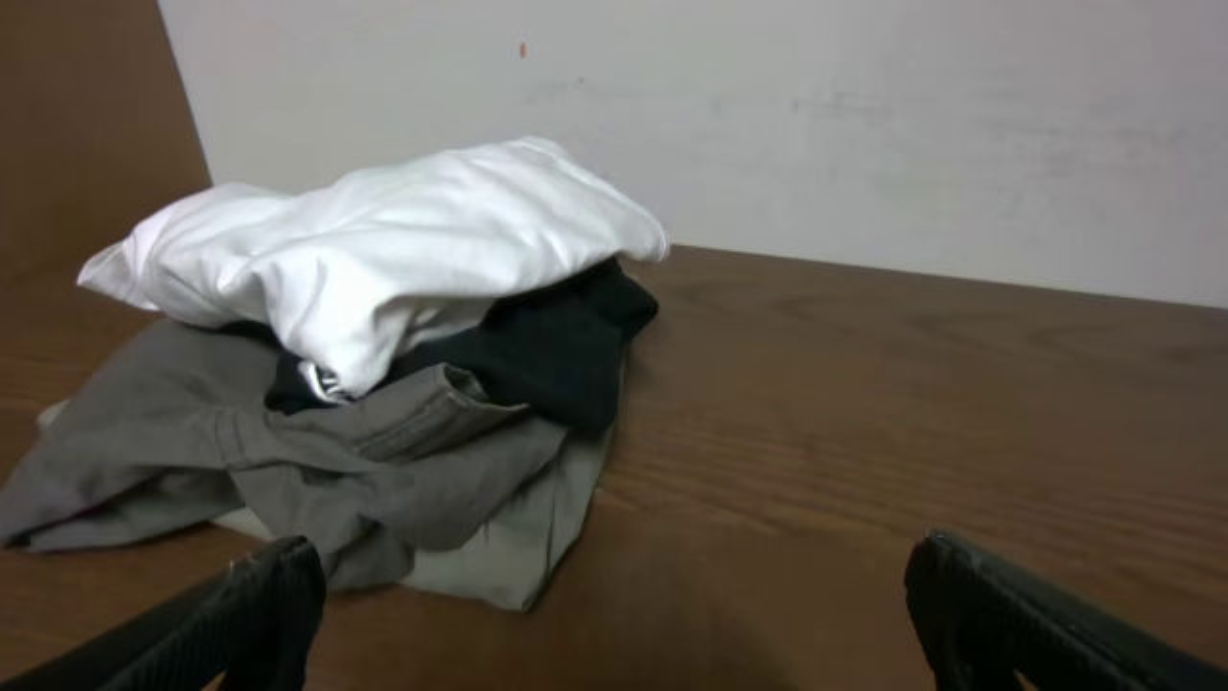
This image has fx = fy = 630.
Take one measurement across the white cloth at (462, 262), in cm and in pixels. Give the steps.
Real size ≈ 26.9 cm
Endpoints: (161, 309), (663, 232)
Size in pixels = √((663 - 161)² + (309 - 232)²) = 508 px
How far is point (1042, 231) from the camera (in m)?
0.555
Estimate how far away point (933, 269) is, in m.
0.591
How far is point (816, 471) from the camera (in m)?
0.359
